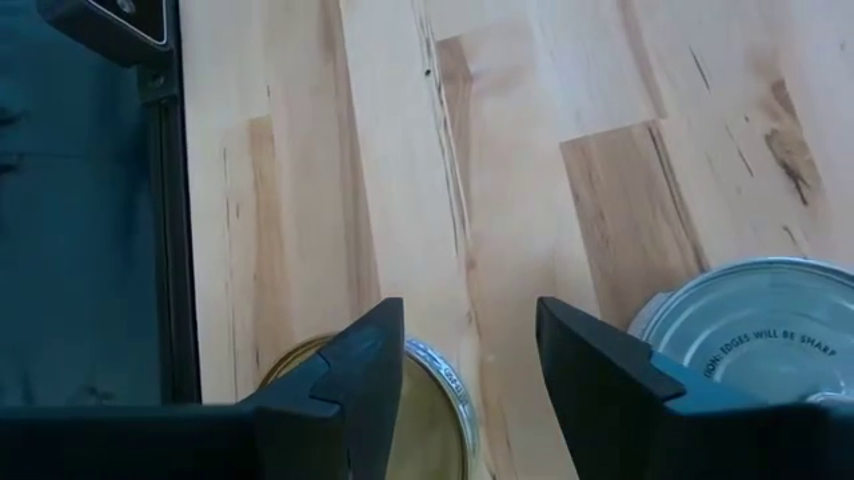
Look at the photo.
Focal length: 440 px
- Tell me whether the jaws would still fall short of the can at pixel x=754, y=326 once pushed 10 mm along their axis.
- yes
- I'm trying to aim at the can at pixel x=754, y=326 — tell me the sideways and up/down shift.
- It needs 89 mm to the right and 16 mm down.
